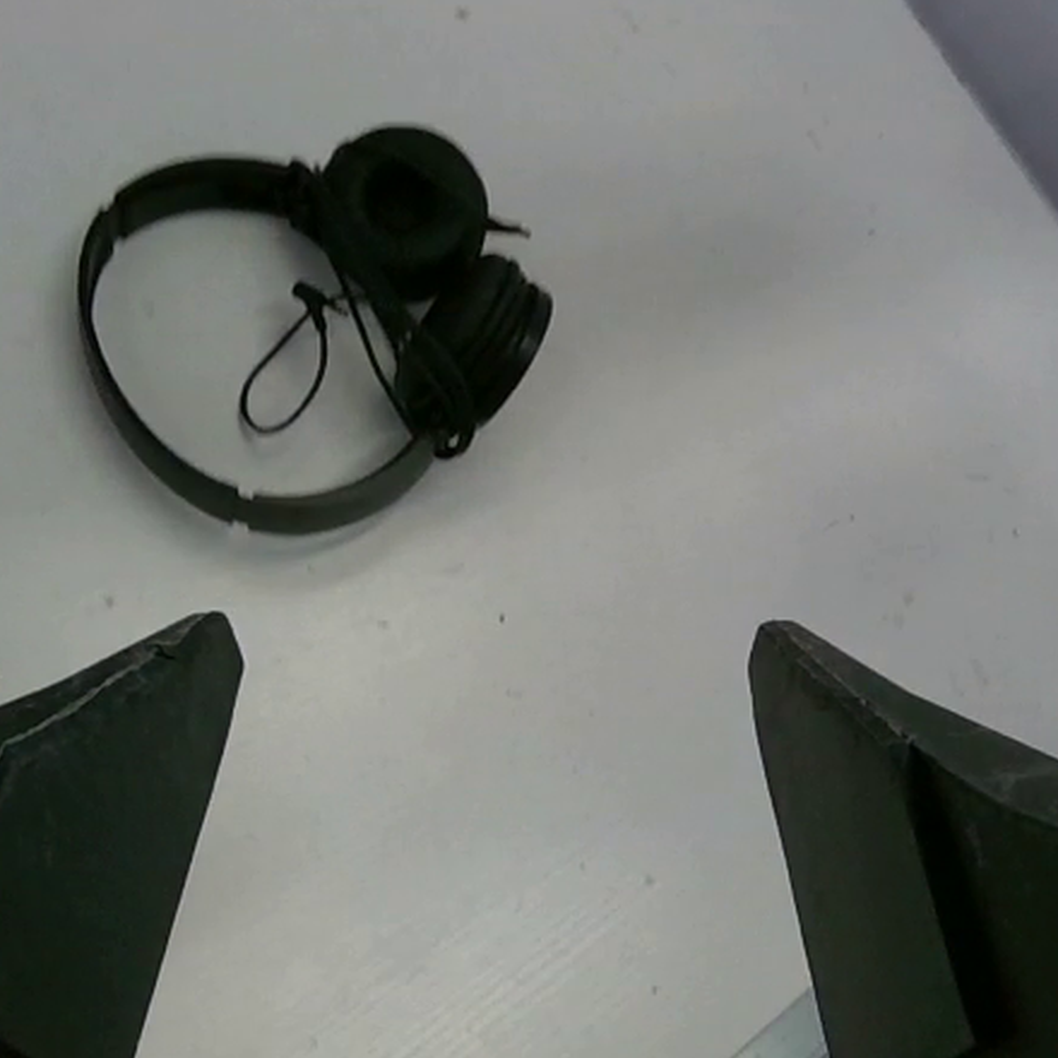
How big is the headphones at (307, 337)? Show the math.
True size ~ 16.7 cm
Opposite edges: (91, 374), (549, 296)
Apparent size = sqrt((549 - 91)**2 + (374 - 296)**2) = 465 px
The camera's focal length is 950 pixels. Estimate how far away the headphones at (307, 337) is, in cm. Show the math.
Distance from the camera = focal length * true size / apparent size = 950 * 16.7 / 465 = 34.1 cm
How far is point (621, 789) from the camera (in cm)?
36.3
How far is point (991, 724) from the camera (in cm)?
45.5
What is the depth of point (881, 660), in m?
0.440
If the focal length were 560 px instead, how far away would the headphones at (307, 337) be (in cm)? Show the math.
Distance from the camera = focal length * true size / apparent size = 560 * 16.7 / 465 = 20.1 cm
